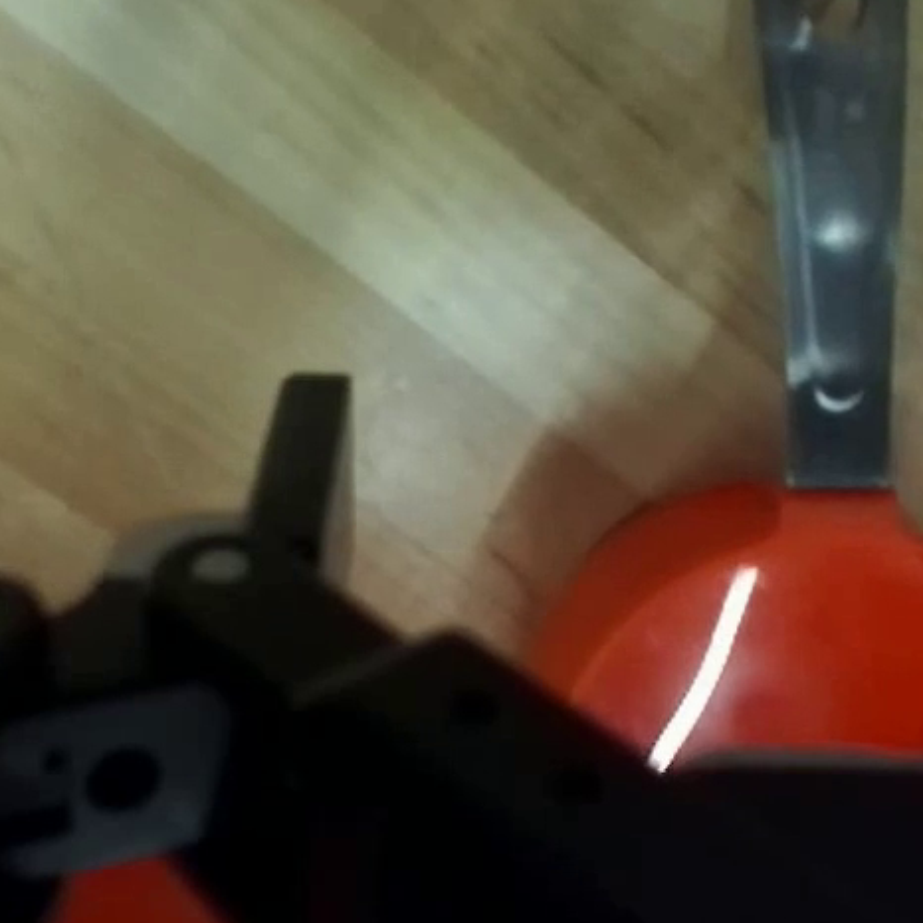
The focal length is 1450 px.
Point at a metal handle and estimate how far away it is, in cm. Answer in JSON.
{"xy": [830, 72], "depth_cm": 17.8}
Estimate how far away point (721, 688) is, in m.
0.21
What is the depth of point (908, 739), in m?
0.21
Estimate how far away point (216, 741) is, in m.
0.11
